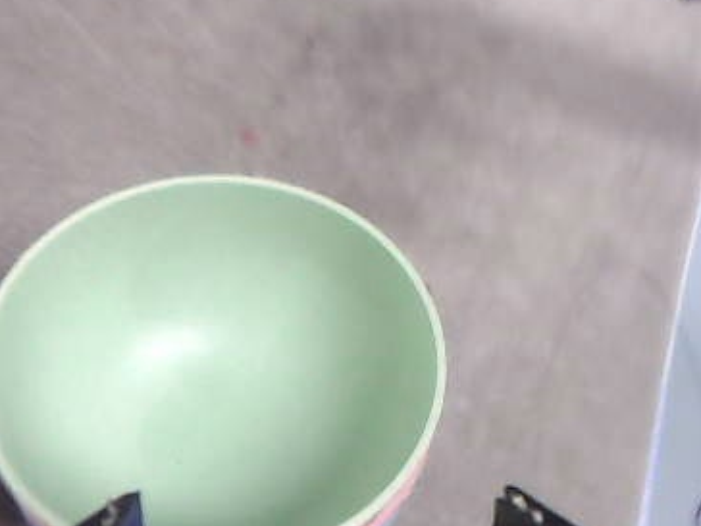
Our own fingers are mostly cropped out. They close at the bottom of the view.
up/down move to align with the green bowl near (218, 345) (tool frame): down 5.6 centimeters
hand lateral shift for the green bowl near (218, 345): left 4.2 centimeters
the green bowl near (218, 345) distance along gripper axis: 22.3 centimeters
